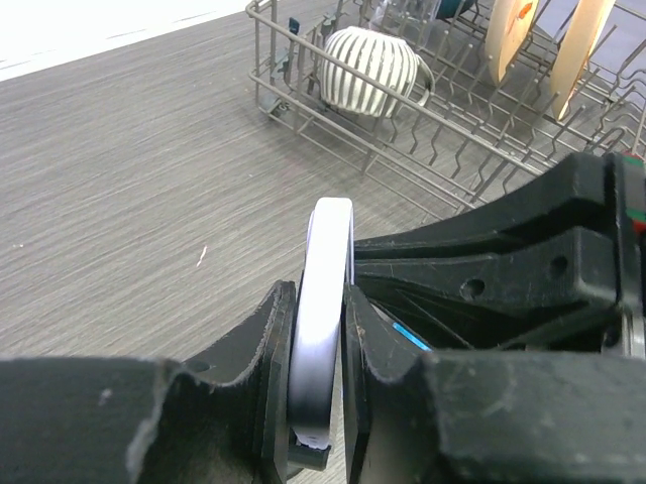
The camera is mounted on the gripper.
What's the camera depth reading for point column 414, row 271, in cm?

Estimated at 17.0cm.

Under 29cm from the camera, point column 479, row 267?

Yep.

Could you estimate how far point column 123, row 111 is from the camera, in cm?

Depth: 47.5cm.

Looking at this photo, is point column 418, row 28 farther from the camera than point column 130, row 375?

Yep.

Depth to point column 623, row 320, please. Use cm.

Approximately 11.3cm.

What's the camera's distance to point column 212, row 358, in cm?

The camera is 7.9cm from point column 212, row 358.

